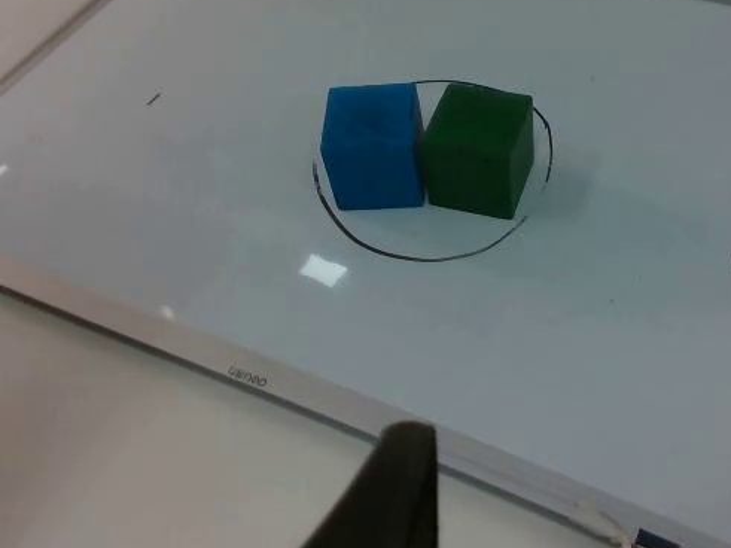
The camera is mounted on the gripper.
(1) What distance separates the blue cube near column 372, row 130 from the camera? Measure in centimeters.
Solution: I'd estimate 47.6 cm.
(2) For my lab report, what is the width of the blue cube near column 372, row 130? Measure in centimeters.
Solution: Just about 5.1 cm.
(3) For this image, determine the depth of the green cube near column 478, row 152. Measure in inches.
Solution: Looks like 18.1 in.
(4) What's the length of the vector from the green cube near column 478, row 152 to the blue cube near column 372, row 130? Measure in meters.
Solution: Roughly 0.059 m in a straight line.
